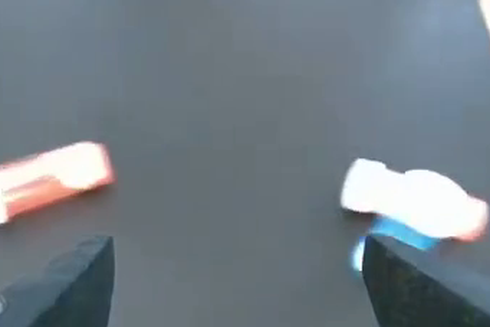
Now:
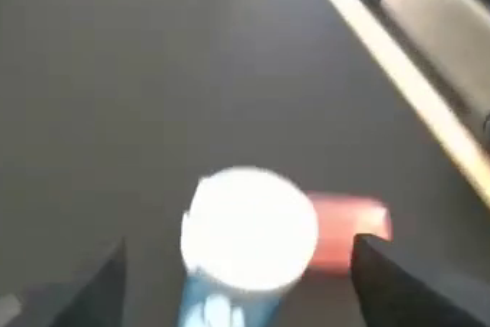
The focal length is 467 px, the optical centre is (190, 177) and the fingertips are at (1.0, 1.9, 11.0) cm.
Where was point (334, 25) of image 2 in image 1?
[487, 54]
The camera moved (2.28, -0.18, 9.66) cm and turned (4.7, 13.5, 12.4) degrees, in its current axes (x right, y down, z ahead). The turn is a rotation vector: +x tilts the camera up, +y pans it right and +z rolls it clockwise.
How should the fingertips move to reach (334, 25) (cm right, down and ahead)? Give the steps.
Match in image 1: (487, 54)
Lens distortion: small
Without the rotation = (487, 54) rotated by (-4.7, -13.5, -12.4) degrees = (323, 62)
Disparity in y = 62 - 25 = 37 px
Pixels from centre = 62 - 177 = -115 px
Depth = (focal length · move down - pixels from centre · move ahead) / disparity = (467 · (-0.18) - (-115) · 9.66) / 37 = (-84.06 - (-1110.9)) / 37 = 1026.84 / 37 = 27.8 cm
Right of the camera = (x - centre x) · depth / focal length = (334 - 190) · 27.8 / 467 = 8.6 cm
Down from the camera = (y - centre y) · depth / focal length = (25 - 177) · 27.8 / 467 = -9.0 cm
From the fingertips = (right, down, depth) - fingertips = (8.6, -9.0, 27.8) - (1.0, 1.9, 11.0) = (7.6, -10.9, 16.8) cm
Would the fingertips close on that exact spot? no
